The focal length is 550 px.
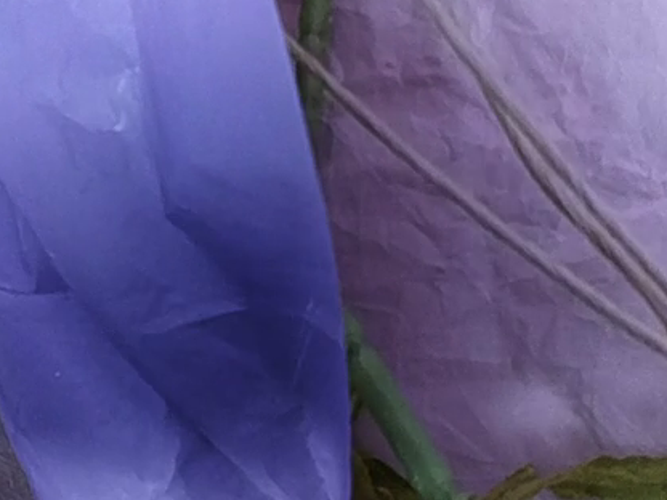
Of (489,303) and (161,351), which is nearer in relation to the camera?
(489,303)

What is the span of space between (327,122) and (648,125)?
53 millimetres

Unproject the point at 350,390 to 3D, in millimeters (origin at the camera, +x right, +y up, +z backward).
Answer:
(3, -24, -90)

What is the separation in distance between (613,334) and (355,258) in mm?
43

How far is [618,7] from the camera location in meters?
0.07

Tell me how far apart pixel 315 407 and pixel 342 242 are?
29mm

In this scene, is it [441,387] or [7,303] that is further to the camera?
[7,303]

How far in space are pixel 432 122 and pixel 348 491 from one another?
2.41 inches

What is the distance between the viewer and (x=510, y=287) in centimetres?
7.9

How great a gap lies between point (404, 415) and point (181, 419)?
0.182ft

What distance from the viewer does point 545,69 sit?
2.92 inches

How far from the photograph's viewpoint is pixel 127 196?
4.52 inches

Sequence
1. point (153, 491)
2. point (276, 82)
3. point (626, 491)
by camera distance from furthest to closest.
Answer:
point (153, 491)
point (276, 82)
point (626, 491)

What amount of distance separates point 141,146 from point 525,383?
90 millimetres

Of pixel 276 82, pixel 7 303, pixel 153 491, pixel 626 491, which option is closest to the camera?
pixel 626 491

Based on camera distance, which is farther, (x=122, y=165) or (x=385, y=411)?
(x=122, y=165)

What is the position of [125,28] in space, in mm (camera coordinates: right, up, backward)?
(-48, 52, -113)

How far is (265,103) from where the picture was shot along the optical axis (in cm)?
9.8

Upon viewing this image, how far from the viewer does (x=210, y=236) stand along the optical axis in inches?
4.11

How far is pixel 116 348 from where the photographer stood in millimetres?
122

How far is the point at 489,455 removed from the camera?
80mm

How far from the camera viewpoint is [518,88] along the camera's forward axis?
7.6cm

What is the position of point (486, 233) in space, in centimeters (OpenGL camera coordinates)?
(2.3, 0.3, -8.0)
